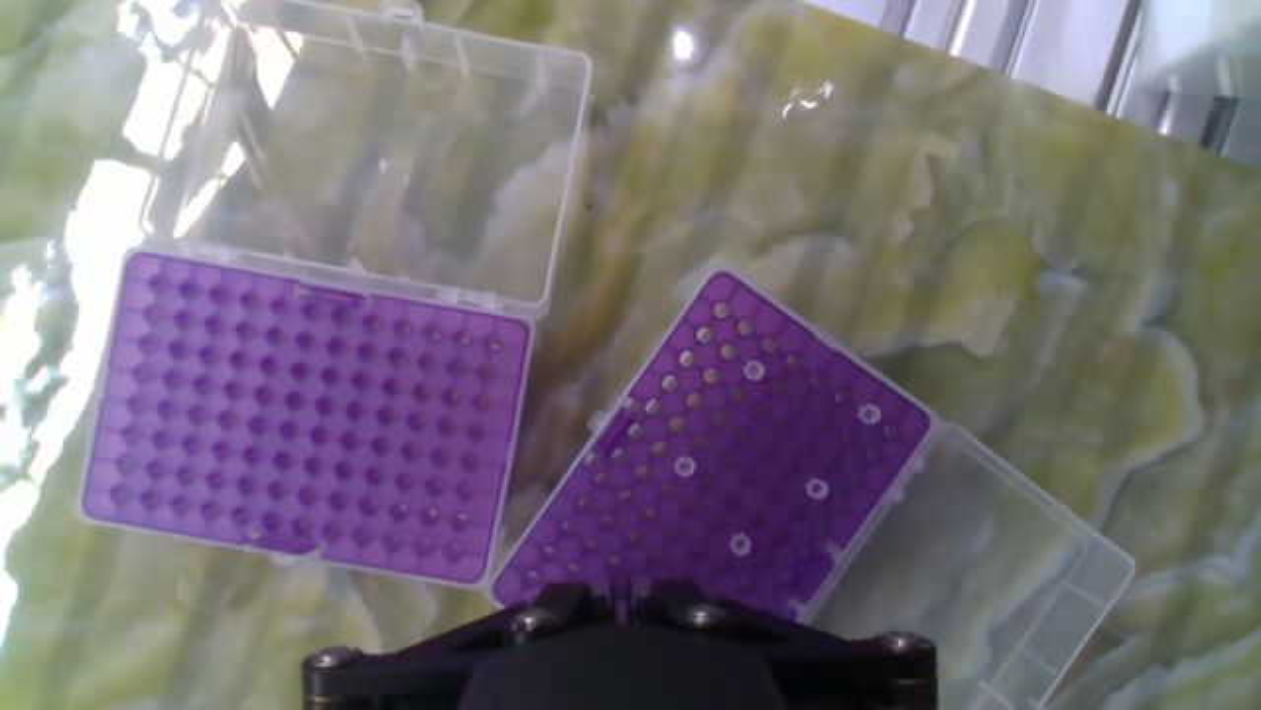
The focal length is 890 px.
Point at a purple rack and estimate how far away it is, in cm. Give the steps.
Pixel: (312, 405)
Endpoints: (105, 383), (511, 456)
Size in pixels = √((511 − 105)² + (456 − 383)²) = 413 px
True size ≈ 12.0 cm
Distance = focal length × true size / size in pixels = 890 × 12.0 / 413 = 25.9 cm
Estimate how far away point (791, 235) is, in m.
0.31
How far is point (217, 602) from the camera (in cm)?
30.5
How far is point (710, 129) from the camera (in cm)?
30.9
